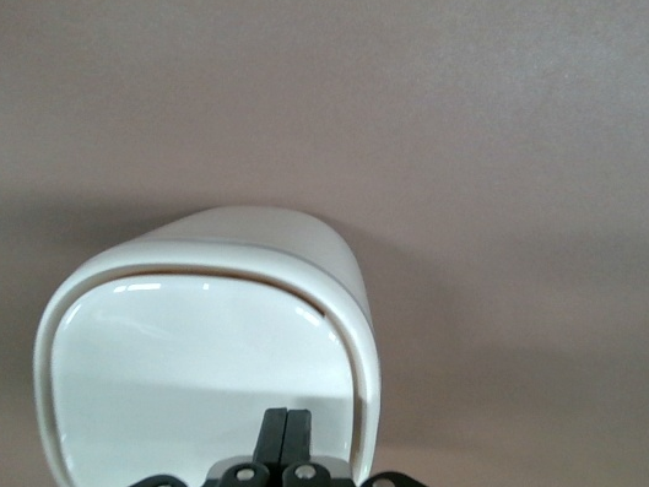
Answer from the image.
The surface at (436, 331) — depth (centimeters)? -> Maybe 29.5 cm.
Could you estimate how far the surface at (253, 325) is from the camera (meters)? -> Somewhere near 0.153 m.
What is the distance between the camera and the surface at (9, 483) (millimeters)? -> Roughly 339 mm from the viewpoint.
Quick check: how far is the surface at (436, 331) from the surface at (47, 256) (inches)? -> Roughly 9.9 in in a straight line.
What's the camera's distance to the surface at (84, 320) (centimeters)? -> I'd estimate 15.6 cm.
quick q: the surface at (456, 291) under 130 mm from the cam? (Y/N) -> N.
